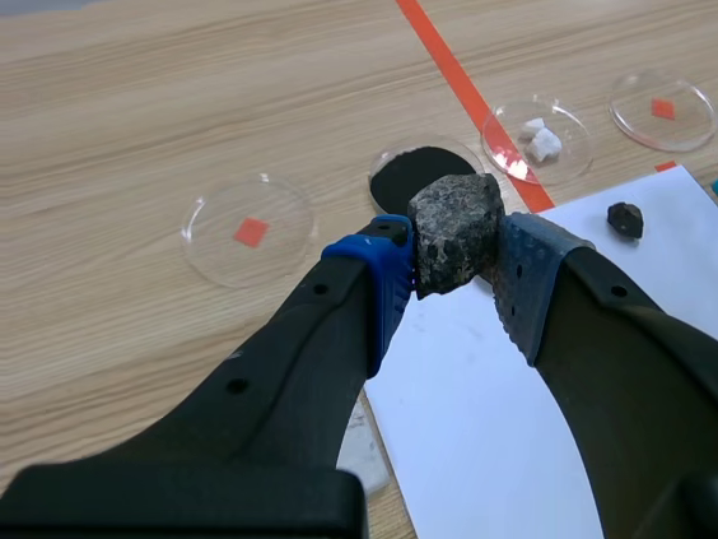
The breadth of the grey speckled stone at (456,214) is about 0.9 in.
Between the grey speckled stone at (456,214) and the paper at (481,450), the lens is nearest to the grey speckled stone.
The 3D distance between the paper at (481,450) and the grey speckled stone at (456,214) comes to 7.6 in.
